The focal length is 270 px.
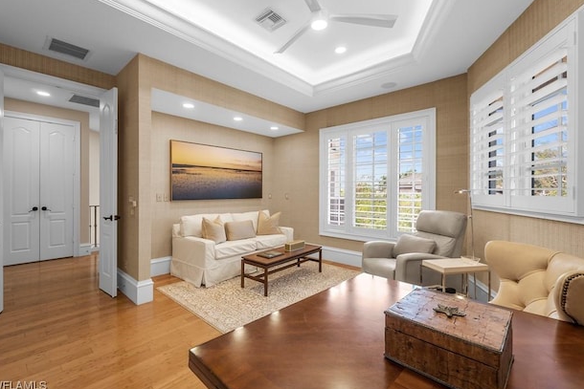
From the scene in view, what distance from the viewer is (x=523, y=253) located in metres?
1.40

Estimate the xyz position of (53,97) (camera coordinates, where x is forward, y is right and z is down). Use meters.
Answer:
(4.17, -3.74, -1.53)

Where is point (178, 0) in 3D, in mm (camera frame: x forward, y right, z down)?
(2524, -1067, -1828)

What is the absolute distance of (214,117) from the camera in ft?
14.2

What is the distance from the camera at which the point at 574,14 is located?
1723 mm

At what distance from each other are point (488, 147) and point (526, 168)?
2.59ft

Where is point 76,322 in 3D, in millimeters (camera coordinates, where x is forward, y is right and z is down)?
(2571, -2074, 1232)

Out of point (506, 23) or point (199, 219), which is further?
point (199, 219)

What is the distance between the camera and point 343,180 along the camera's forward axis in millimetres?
4774

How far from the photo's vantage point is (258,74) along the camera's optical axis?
11.5 feet

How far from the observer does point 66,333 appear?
7.83ft

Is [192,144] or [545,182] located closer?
[545,182]

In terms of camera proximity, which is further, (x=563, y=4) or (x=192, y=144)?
(x=192, y=144)

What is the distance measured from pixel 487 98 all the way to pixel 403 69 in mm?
1044

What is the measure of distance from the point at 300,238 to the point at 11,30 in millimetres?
4746

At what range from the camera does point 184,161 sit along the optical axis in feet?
14.5

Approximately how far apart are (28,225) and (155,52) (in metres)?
3.93

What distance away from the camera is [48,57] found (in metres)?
3.02

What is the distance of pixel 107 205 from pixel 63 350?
1.63 m

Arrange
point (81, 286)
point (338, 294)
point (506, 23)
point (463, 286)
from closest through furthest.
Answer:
point (338, 294)
point (506, 23)
point (463, 286)
point (81, 286)

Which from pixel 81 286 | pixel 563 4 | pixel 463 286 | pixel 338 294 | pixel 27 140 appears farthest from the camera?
pixel 27 140

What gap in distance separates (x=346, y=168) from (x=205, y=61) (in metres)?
2.74

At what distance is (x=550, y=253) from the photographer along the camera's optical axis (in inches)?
51.1
